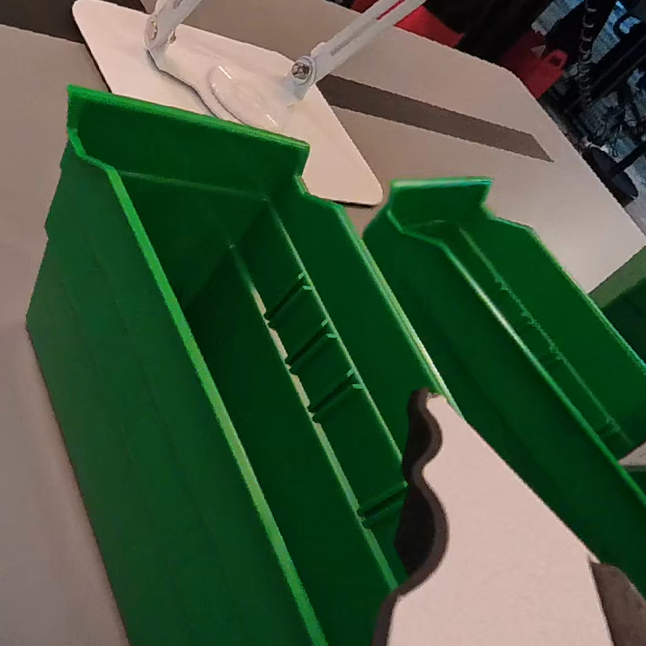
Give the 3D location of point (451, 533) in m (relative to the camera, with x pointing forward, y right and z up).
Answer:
(0.092, 0.017, -0.030)

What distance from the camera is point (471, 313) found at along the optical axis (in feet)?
1.020

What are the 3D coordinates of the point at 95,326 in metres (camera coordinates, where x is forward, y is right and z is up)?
(0.209, -0.077, -0.001)

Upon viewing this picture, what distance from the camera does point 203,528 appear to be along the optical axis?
0.167 m

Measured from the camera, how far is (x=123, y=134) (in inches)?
8.84

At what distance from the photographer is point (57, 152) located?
1.148 feet

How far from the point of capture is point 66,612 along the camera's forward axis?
19.5cm

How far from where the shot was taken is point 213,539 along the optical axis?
16.3cm

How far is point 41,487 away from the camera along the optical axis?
0.220 metres

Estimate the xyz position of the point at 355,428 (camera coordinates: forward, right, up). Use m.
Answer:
(0.245, 0.010, -0.041)

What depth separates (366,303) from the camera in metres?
0.251

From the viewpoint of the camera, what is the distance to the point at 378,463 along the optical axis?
23.5 cm
